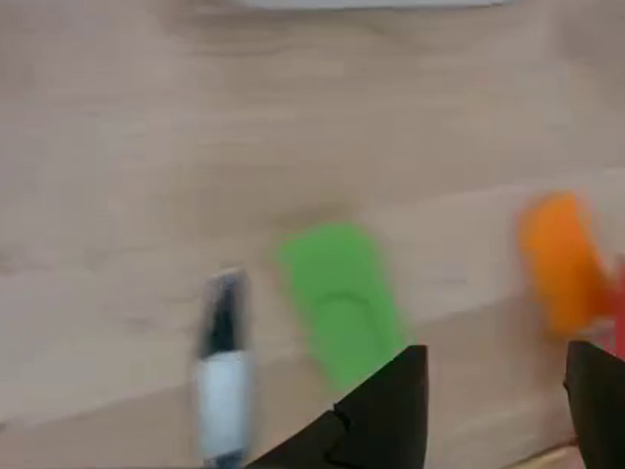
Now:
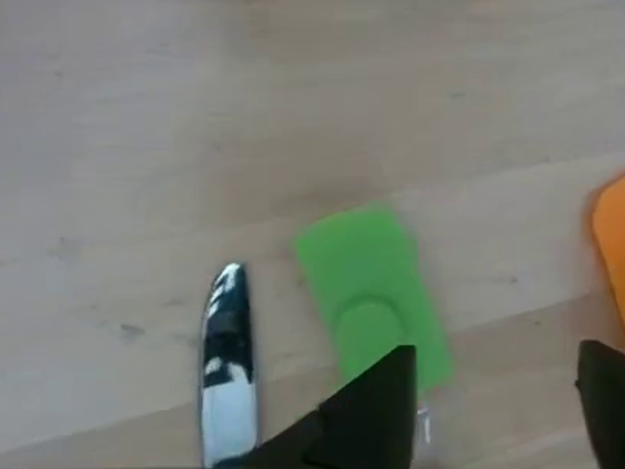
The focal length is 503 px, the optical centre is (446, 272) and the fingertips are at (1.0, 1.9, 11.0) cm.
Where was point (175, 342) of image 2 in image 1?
[174, 333]
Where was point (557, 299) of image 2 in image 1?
[495, 298]
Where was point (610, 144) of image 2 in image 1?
[535, 174]
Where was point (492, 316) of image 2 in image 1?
[443, 312]
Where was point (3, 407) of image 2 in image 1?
[32, 386]
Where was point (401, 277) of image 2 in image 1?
[369, 280]
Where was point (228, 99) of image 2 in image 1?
[219, 135]
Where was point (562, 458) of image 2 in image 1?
[503, 432]
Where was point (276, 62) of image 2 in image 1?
[259, 106]
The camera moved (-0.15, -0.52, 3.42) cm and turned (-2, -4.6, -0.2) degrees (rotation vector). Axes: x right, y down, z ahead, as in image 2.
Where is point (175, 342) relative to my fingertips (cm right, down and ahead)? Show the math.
Same point in image 1: (174, 333)
Lens distortion: small
With the camera's turn undone = (174, 333) rotated by (2, 4.6, 0.2) degrees = (225, 312)
Parallax in x = 225 - 175 = 50 px
Pixels from centre = 225 - 446 = -221 px
Depth = (focal length * move right - pixels from centre * move ahead) / parallax = (503 * (-0.15) - (-221) * 3.42) / 50 = (-75.45 - (-755.82)) / 50 = 680.37 / 50 = 13.6 cm
Right of the camera = (x - centre x) * depth / focal length = (175 - 446) * 13.6 / 503 = -7.3 cm
Down from the camera = (y - centre y) * depth / focal length = (342 - 272) * 13.6 / 503 = 1.9 cm
Offset = (right, down, depth) - fingertips = (-7.3, 1.9, 13.6) - (1.0, 1.9, 11.0) = (-8.3, 0.0, 2.6) cm
Would the fingertips close on that exact spot? no
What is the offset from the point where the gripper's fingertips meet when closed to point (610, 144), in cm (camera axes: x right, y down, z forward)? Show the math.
Same point in image 1: (535, 174)
Lens distortion: small
With the camera's turn undone = (535, 174) rotated by (2, 4.6, 0.2) degrees = (579, 154)
Parallax in x = 579 - 610 = -31 px
Pixels from centre = 579 - 446 = 133 px
Depth = (focal length * move right - pixels from centre * move ahead) / parallax = (503 * (-0.15) - 133 * 3.42) / (-31) = (-75.45 - 454.86) / (-31) = -530.31 / (-31) = 17.1 cm
Right of the camera = (x - centre x) * depth / focal length = (610 - 446) * 17.1 / 503 = 5.6 cm
Down from the camera = (y - centre y) * depth / focal length = (144 - 272) * 17.1 / 503 = -4.4 cm
Offset = (right, down, depth) - fingertips = (5.6, -4.4, 17.1) - (1.0, 1.9, 11.0) = (4.6, -6.3, 6.1) cm
Would the fingertips close on that exact spot? no
